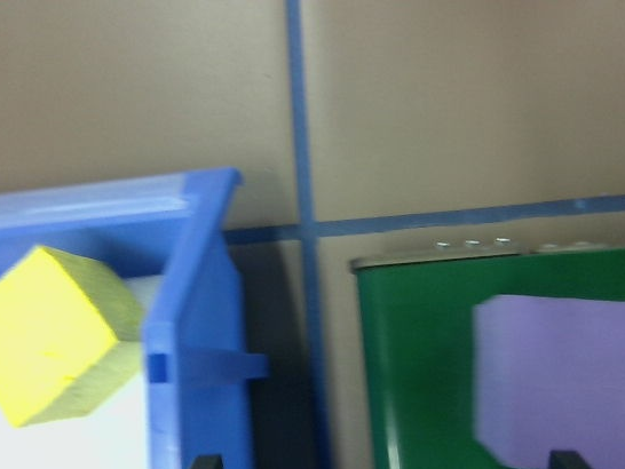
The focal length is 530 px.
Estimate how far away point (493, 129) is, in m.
0.326
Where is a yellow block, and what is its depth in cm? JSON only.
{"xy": [56, 346], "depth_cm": 23.8}
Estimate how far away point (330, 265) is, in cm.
32.3
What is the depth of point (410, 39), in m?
0.341
